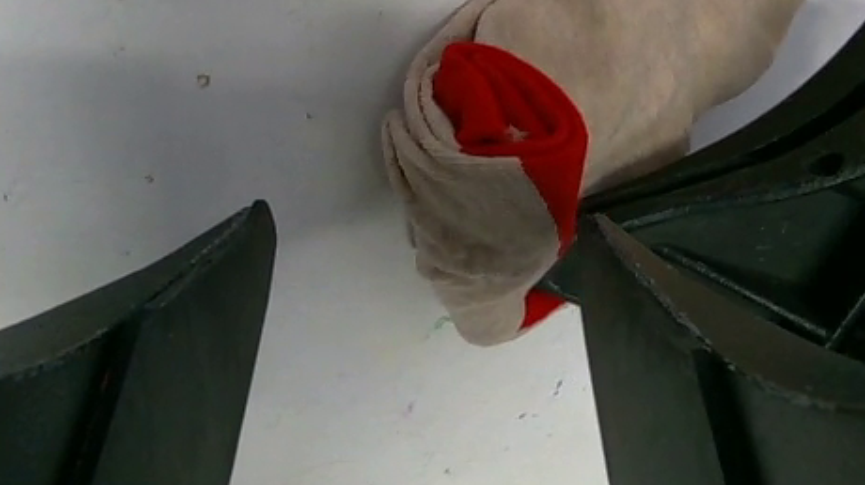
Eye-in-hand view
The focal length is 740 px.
camera range to the sock at pixel (538, 134)	16.4 cm
L/R of the sock at pixel (538, 134) w.r.t. gripper	right
